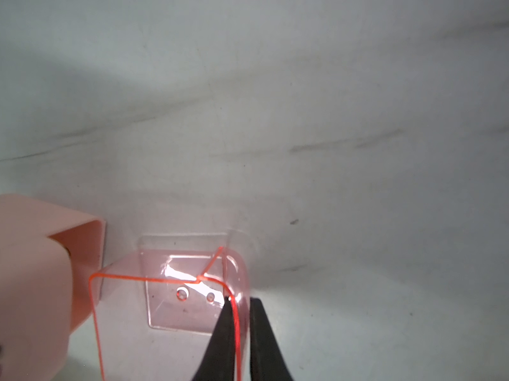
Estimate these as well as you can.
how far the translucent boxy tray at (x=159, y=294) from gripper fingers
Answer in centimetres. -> ~4.8 centimetres
